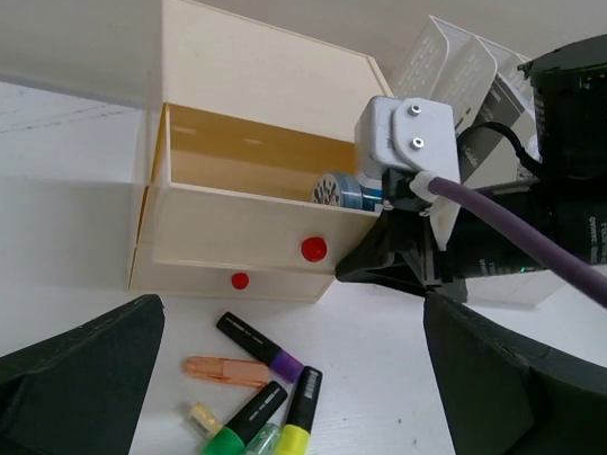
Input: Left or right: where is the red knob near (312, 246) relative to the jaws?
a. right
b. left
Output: a. right
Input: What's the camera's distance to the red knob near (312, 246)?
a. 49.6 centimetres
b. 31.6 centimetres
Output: b. 31.6 centimetres
